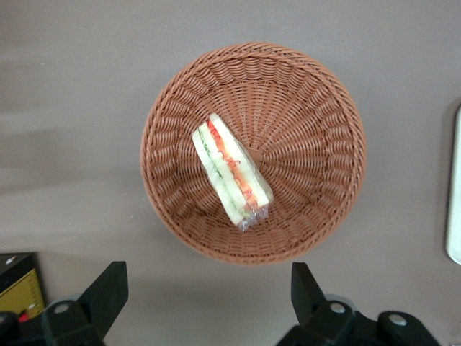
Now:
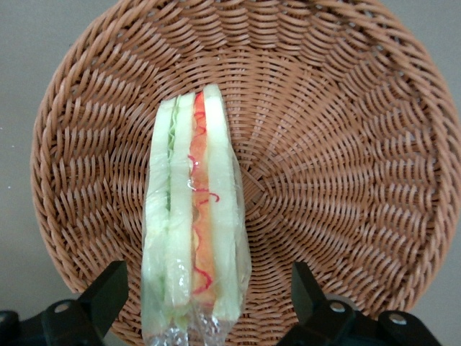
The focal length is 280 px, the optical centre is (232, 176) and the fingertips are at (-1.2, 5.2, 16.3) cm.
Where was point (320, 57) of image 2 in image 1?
[285, 80]
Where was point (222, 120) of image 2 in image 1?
[225, 128]
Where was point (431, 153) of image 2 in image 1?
[346, 123]
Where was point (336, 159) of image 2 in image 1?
[303, 133]
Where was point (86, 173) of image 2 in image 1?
[171, 187]
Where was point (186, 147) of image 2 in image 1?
[215, 148]
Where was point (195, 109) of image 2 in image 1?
[210, 129]
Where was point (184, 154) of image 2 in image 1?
[216, 151]
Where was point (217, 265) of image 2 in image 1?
[251, 186]
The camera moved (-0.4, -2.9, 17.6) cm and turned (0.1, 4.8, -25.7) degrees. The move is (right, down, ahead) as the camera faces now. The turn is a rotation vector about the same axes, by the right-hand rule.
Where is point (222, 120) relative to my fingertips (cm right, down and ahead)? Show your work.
In image 1: (225, 128)
Lens distortion: small
With the camera's turn undone = (225, 128) rotated by (-0.1, -4.8, 25.7) degrees = (224, 125)
Parallax in y = 125 − 120 = 5 px, too small to triangulate
Depth ≈ 17.2 cm
Right of the camera = (x − centre x) × depth / focal length = (222 − 232) × 17.2 / 280 = -0.6 cm
Down from the camera = (y − centre y) × depth / focal length = (120 − 176) × 17.2 / 280 = -3.4 cm
From the fingertips = (right, down, depth) − fingertips = (-0.6, -3.4, 17.2) − (-1.2, 5.2, 16.3) = (0.6, -8.6, 0.9) cm
Between the fingers? no
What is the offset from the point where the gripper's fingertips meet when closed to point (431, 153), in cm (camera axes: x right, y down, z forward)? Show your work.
In image 1: (346, 123)
Lens distortion: small
With the camera's turn undone = (346, 123) rotated by (-0.1, -4.8, 25.7) degrees = (331, 173)
Parallax in x = 331 − 431 = -100 px
Pixels from centre = 331 − 232 = 99 px
Depth = (focal length × move right − pixels from centre × move ahead) / parallax = (280 × (-0.4) − 99 × 17.6) / (-100) = (-112 − 1742.4) / (-100) = -1854.4 / (-100) = 18.5 cm
Right of the camera = (x − centre x) × depth / focal length = (431 − 232) × 18.5 / 280 = 13.1 cm
Down from the camera = (y − centre y) × depth / focal length = (153 − 176) × 18.5 / 280 = -1.5 cm
From the fingertips = (right, down, depth) − fingertips = (13.1, -1.5, 18.5) − (-1.2, 5.2, 16.3) = (14.3, -6.7, 2.2) cm
Between the fingers? no
